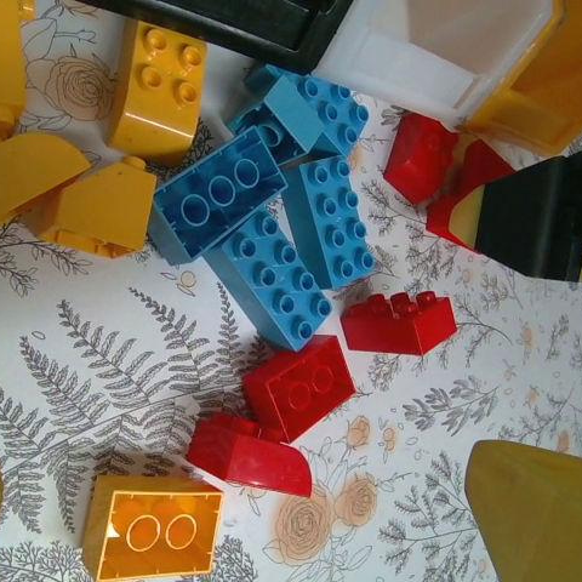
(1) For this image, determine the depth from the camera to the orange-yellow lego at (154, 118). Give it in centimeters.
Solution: 18.8
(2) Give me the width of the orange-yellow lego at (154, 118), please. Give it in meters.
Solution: 0.034
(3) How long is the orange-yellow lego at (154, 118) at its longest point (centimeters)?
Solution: 5.2
